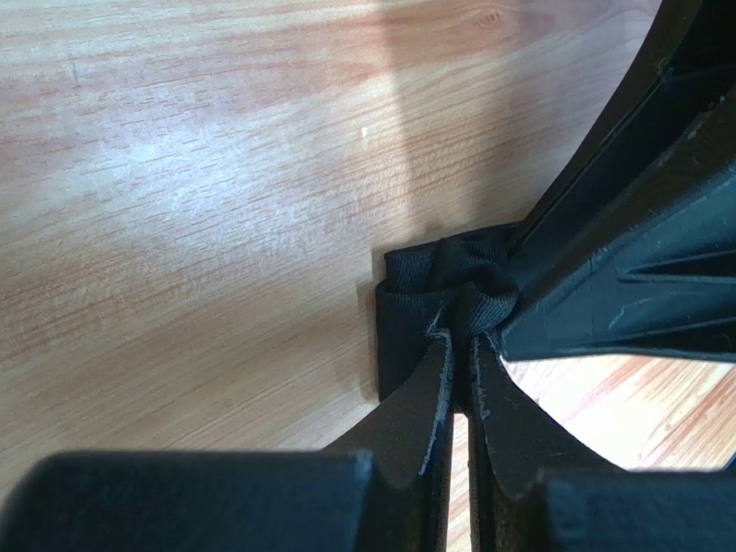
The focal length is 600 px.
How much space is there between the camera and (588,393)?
217 mm

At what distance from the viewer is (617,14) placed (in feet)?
0.584

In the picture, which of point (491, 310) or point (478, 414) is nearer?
point (478, 414)

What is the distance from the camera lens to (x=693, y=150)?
0.107 meters

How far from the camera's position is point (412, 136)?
0.144 meters

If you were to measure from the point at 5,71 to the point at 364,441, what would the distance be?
0.254ft

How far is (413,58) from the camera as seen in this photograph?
13.9 cm

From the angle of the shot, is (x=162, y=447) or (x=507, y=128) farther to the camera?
(x=507, y=128)

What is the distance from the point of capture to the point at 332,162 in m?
0.134

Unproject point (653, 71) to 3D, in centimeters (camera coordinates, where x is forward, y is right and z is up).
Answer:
(12.8, 6.5, 4.7)

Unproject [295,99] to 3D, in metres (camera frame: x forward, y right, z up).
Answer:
(0.126, -0.014, 0.036)

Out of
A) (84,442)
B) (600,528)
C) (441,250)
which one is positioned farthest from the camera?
(441,250)

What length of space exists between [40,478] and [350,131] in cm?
10.8

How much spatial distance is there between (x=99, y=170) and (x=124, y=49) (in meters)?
0.021

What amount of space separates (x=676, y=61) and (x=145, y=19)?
10.7 centimetres

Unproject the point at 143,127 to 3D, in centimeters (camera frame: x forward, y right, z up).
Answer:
(11.1, -3.8, 2.6)

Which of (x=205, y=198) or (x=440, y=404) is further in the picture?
(x=205, y=198)

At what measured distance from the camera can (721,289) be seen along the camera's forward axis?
126 millimetres

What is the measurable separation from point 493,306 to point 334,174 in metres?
0.047

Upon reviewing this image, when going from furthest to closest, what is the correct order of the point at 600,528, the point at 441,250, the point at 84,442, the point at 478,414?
the point at 441,250 → the point at 84,442 → the point at 478,414 → the point at 600,528

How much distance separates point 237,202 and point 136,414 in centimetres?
4.5

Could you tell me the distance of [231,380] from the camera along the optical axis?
0.434 feet

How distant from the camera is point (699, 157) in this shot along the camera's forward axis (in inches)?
4.14
